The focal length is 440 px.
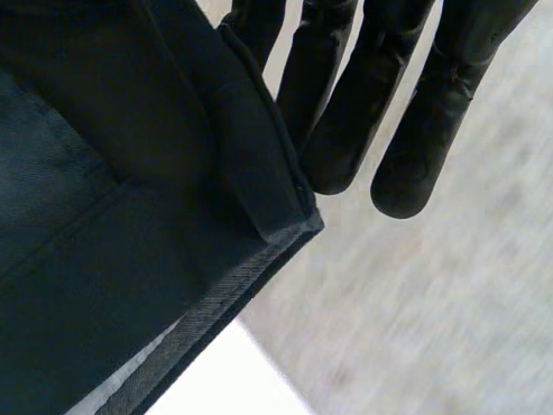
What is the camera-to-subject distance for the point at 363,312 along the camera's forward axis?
1.998 ft

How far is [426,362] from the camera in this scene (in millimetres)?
566

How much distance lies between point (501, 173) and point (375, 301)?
0.752ft

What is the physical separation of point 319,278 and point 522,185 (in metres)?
0.289

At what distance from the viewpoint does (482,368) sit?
1.762ft

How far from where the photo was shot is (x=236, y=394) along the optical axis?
1.855 feet

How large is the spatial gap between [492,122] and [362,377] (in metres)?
0.374

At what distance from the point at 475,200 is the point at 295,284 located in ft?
0.893

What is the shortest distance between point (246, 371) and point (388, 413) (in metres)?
0.197

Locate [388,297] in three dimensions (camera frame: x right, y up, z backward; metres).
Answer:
(0.150, -0.121, -0.596)

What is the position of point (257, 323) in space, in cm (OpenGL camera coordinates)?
(-3.0, -17.9, -68.1)

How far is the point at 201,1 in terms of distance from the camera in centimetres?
81.3

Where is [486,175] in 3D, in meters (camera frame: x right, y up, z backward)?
(0.264, 0.040, -0.560)

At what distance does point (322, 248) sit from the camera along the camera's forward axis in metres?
0.647

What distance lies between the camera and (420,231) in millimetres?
588

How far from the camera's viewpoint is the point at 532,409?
1.671 feet

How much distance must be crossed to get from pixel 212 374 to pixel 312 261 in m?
0.209

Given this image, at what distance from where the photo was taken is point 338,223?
64.1 cm
